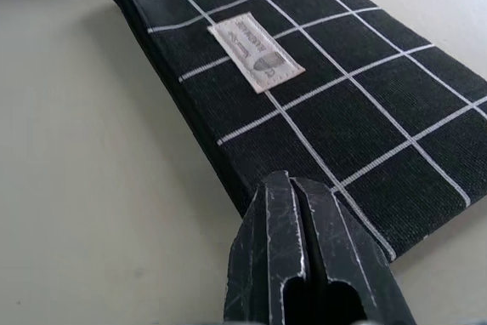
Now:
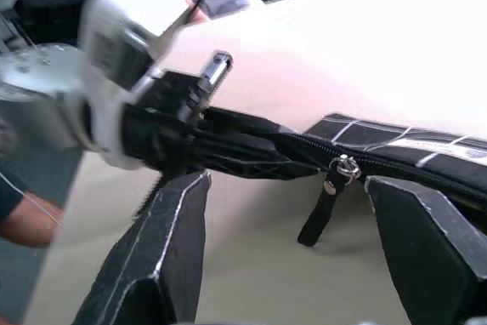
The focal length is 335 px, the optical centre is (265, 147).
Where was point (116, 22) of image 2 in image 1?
out of view
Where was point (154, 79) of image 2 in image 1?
out of view
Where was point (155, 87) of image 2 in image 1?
out of view
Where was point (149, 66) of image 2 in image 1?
out of view
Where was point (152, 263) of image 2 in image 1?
on the gripper
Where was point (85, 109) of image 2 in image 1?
out of view
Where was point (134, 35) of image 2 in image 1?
out of view
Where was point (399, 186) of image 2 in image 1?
on the gripper
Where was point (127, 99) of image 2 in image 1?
out of view
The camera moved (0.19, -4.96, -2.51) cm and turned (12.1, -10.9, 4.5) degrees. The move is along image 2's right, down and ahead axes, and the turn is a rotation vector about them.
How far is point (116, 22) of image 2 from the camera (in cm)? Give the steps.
Match in image 1: out of view, so can't triangulate
Depth by eye ≈ 13.2 cm
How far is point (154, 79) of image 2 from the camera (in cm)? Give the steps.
Match in image 1: out of view, so can't triangulate
Depth by eye ≈ 18.4 cm
